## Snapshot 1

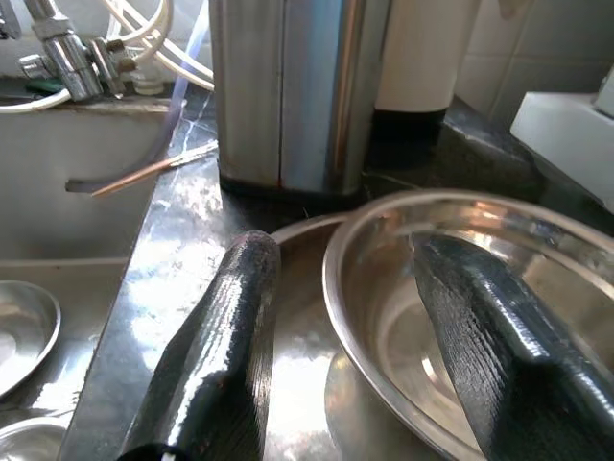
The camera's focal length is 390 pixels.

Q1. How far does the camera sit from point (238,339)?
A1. Close to 61 millimeters.

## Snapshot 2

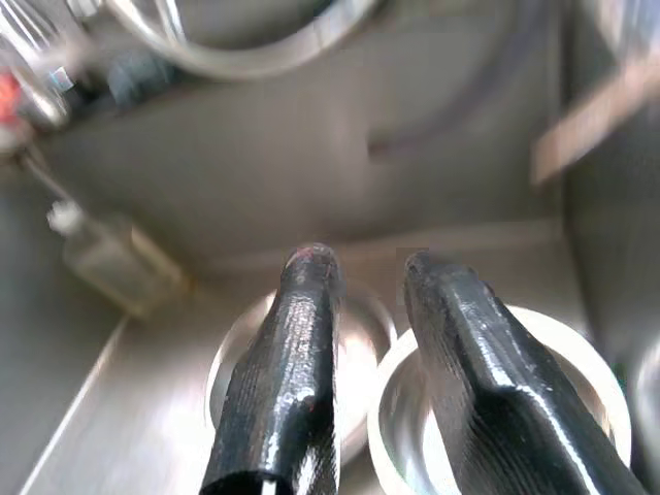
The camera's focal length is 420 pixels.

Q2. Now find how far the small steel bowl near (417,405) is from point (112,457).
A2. Just about 313 millimeters.

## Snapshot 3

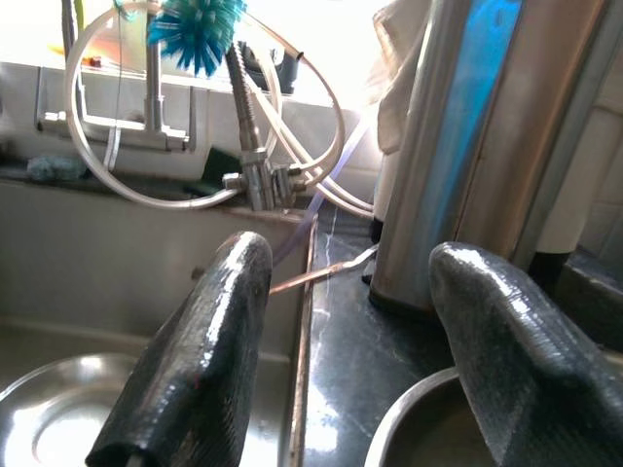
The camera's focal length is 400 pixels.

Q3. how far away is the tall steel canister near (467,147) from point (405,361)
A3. Best guess: 146 millimeters.

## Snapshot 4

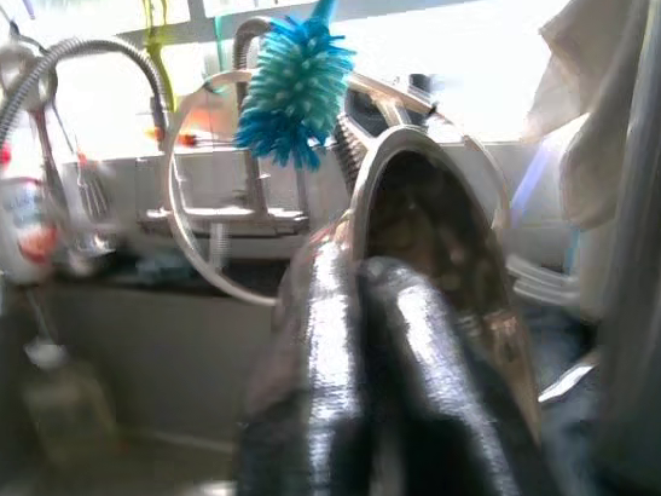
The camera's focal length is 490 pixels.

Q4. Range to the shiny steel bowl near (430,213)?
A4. Estimated at 185 millimeters.

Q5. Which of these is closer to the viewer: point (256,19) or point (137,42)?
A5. The closer one is point (256,19).

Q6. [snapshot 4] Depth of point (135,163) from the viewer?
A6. About 522 millimeters.

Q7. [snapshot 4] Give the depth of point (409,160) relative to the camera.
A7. Point (409,160) sits about 167 millimeters away.

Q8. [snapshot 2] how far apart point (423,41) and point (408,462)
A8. They're about 285 millimeters apart.

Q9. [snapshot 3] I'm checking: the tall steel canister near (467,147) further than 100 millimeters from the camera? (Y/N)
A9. Y

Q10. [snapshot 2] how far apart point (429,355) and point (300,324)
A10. Best guess: 27 millimeters.

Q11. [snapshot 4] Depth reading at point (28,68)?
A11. It's roughly 358 millimeters from the lens.

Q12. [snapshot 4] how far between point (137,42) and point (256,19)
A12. About 208 millimeters.

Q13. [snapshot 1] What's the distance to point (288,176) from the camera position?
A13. Looks like 267 millimeters.

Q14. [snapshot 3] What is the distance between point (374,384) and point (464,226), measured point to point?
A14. They're about 123 millimeters apart.

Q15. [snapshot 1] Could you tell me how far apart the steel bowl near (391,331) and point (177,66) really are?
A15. ~327 millimeters

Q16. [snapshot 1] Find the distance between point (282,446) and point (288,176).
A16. That's roughly 171 millimeters.

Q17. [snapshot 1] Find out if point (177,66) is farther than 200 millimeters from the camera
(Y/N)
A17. Y

